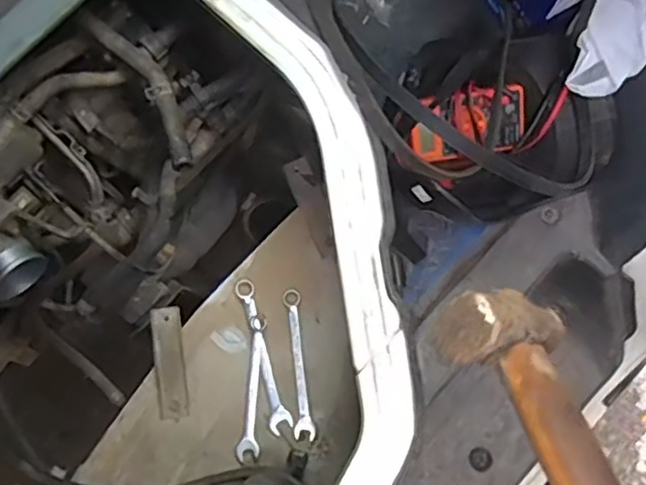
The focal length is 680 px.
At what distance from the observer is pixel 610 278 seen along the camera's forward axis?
78.7cm

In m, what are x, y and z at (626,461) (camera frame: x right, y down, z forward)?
(0.565, 0.408, 1.262)

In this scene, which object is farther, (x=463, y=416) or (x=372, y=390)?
(x=463, y=416)

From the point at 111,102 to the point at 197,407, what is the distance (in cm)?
35.9

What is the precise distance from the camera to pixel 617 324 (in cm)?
82.7

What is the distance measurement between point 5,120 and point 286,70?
0.284 m

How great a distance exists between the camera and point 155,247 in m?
0.755

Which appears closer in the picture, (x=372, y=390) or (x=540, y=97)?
(x=372, y=390)

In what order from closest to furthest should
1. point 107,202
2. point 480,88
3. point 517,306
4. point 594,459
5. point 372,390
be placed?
1. point 594,459
2. point 517,306
3. point 372,390
4. point 480,88
5. point 107,202

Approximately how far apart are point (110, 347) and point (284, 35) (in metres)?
0.468

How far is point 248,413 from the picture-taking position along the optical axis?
0.770 m

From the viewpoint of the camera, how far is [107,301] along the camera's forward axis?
0.840 meters

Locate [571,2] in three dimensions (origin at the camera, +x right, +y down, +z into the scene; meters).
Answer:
(0.256, -0.247, 0.695)

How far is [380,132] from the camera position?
1.873ft

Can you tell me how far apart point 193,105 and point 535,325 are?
408 millimetres

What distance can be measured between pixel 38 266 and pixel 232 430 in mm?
277

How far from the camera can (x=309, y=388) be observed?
2.526ft

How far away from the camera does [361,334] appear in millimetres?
552

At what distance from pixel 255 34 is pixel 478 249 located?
364 mm

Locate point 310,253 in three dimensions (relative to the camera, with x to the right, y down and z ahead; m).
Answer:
(-0.014, 0.013, 0.786)

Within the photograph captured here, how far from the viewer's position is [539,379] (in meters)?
0.436

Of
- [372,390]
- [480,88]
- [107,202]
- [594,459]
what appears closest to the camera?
[594,459]

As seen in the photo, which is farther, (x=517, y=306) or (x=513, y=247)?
(x=513, y=247)
